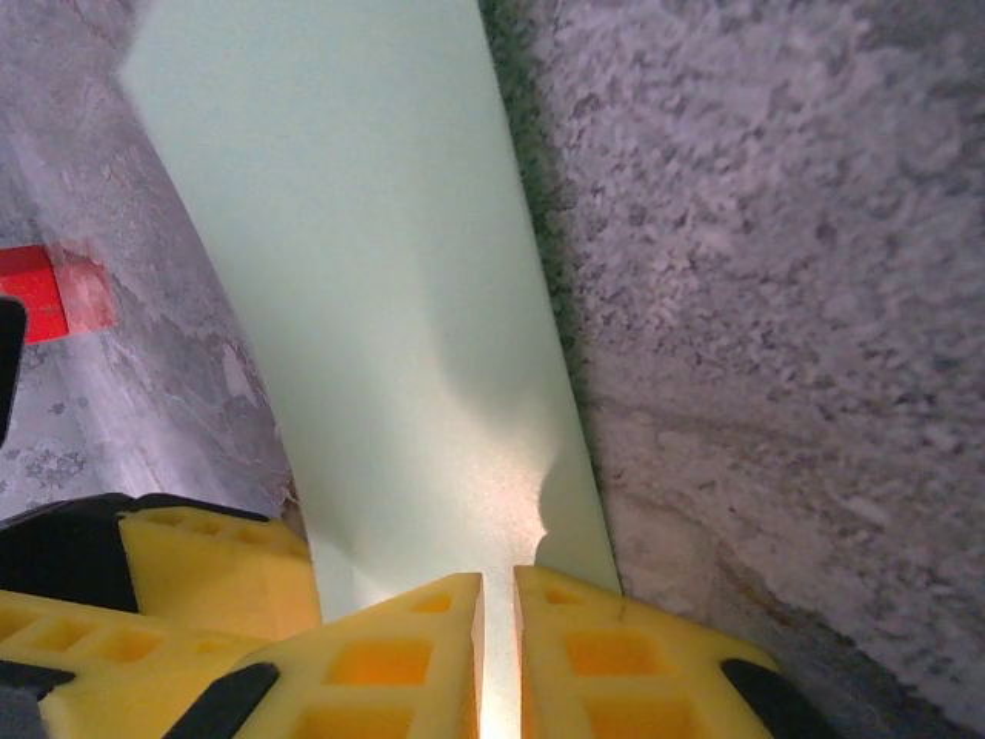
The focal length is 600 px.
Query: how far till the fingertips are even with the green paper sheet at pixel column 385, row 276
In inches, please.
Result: ~0.9 in
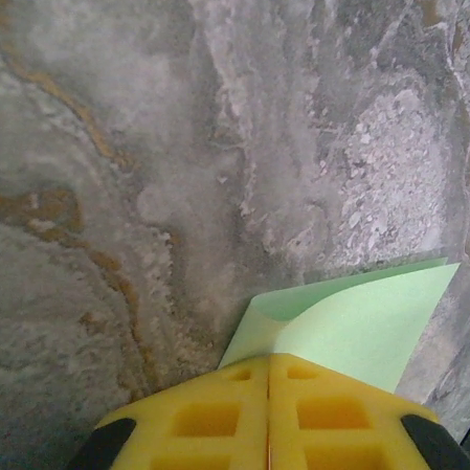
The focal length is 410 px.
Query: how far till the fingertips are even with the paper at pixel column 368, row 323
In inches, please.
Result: ~1.2 in
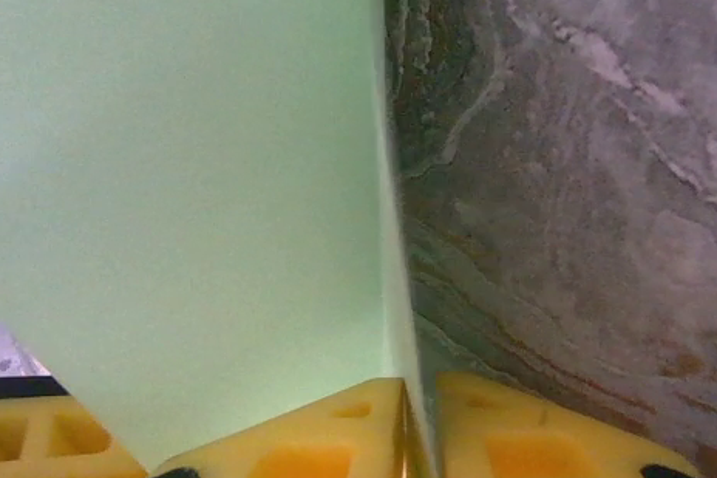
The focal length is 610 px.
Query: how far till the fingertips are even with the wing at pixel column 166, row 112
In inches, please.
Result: ~0.7 in
